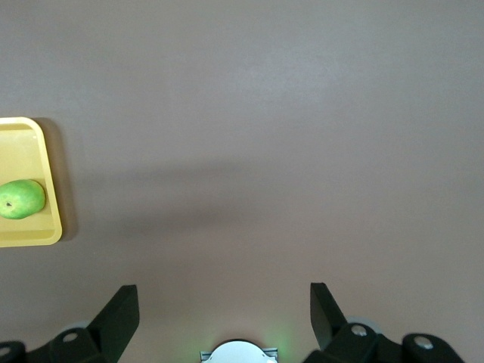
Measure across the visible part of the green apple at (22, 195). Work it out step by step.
Actual size ≈ 7.6 cm
Endpoints: (22, 179), (22, 218)
Apparent size = 218 - 179 = 39 px
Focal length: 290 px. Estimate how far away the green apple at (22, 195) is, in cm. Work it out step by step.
Depth = focal length × actual size / apparent size = 290 × 7.6 / 39 = 56.5 cm
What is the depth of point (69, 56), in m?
0.550
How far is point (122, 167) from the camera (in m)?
0.598
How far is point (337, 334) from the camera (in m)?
0.106
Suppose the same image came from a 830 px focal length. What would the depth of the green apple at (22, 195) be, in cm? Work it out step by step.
Depth = focal length × actual size / apparent size = 830 × 7.6 / 39 = 161.7 cm
